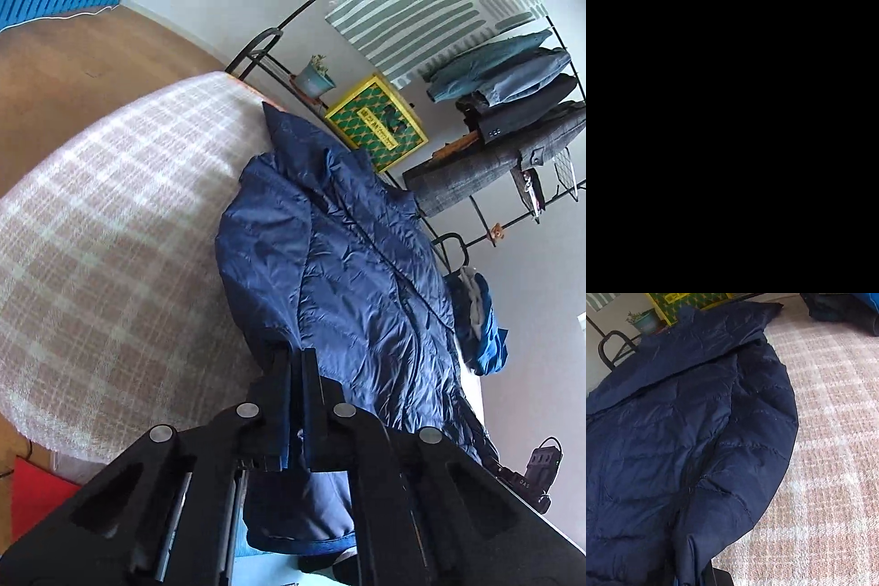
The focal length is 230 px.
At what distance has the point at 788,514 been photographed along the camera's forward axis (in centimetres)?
18.0

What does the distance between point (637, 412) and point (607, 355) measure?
1.649 metres

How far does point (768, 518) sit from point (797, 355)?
23.8 centimetres

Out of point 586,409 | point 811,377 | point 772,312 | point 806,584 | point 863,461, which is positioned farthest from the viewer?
point 586,409

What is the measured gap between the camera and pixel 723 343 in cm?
36.1

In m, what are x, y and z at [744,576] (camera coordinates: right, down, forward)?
(0.014, 0.105, 0.158)

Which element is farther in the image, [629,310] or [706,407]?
[629,310]

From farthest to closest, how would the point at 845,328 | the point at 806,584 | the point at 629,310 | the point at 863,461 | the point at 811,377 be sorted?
the point at 629,310 → the point at 845,328 → the point at 811,377 → the point at 863,461 → the point at 806,584

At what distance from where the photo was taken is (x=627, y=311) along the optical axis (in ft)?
4.370

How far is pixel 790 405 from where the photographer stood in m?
0.226

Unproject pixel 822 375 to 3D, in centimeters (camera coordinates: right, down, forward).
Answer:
(11.4, -8.3, 26.9)

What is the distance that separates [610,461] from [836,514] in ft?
0.945

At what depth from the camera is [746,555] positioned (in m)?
0.170

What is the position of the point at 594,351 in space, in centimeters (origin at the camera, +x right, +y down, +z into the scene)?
(-105.9, -79.4, 156.4)

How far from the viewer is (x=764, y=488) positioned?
0.488ft

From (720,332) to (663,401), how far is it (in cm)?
17.9

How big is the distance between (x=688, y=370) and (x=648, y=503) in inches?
9.17

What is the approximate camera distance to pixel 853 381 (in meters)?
0.246

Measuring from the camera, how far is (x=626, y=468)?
0.274 m

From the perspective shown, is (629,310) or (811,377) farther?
(629,310)

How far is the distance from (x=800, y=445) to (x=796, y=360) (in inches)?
5.83

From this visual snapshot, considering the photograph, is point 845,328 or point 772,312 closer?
point 845,328

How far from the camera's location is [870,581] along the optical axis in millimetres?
121
